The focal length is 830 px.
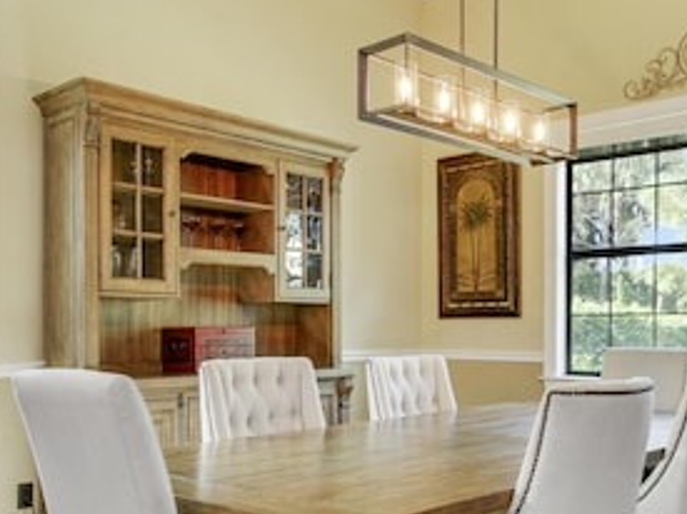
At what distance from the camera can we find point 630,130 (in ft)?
16.0

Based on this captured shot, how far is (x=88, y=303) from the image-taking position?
12.1 feet

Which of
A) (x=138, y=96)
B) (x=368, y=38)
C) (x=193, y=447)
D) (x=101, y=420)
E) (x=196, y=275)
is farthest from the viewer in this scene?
(x=368, y=38)

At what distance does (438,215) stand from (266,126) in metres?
1.85

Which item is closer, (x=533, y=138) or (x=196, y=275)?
(x=533, y=138)

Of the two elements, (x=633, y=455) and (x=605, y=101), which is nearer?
(x=633, y=455)

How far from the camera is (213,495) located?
1.92 metres

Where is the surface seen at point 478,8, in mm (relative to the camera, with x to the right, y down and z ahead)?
(923, -1673, 5816)

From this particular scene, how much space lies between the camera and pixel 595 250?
5.14 meters

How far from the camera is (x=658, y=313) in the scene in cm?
481

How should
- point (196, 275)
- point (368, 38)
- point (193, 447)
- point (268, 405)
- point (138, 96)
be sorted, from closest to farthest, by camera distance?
point (193, 447), point (268, 405), point (138, 96), point (196, 275), point (368, 38)

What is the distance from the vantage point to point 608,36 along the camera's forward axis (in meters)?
5.06

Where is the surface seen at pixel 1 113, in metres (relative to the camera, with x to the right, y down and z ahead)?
(-1.51, -0.62, 3.79)

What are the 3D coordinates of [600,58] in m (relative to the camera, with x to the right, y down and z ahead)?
(1.55, -1.18, 5.08)

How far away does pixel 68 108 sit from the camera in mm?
3779

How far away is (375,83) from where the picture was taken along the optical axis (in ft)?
18.9

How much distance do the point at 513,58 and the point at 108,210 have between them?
3008mm

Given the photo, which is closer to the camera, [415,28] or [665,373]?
[665,373]

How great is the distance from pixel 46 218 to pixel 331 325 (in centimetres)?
168

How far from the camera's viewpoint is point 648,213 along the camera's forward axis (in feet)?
16.1

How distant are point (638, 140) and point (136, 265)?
296 cm

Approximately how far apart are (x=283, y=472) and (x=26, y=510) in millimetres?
2055

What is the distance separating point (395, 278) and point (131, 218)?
232 cm
